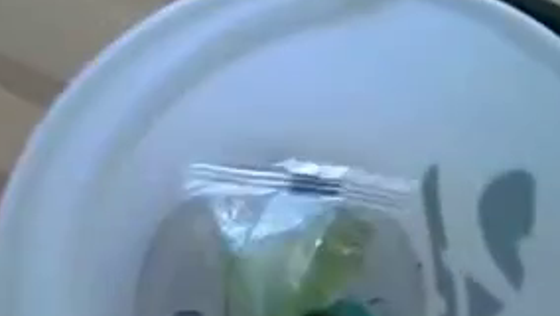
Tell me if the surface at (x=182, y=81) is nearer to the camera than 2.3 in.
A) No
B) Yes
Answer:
A
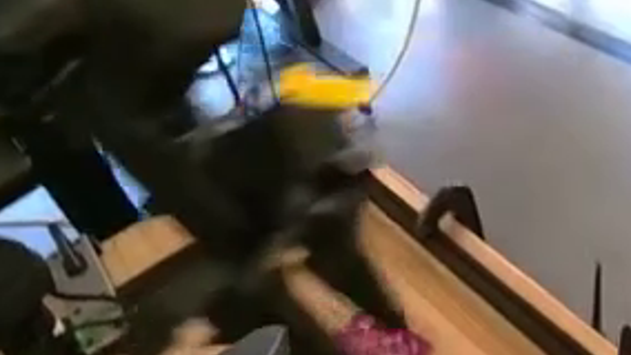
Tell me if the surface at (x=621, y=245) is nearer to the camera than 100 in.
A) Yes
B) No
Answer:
A
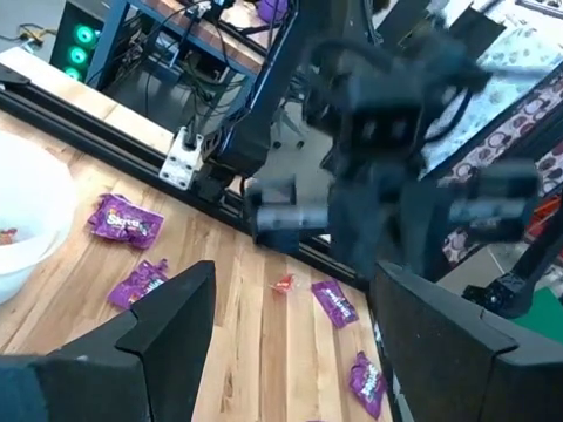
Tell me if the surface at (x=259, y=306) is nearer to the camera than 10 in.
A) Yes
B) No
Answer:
B
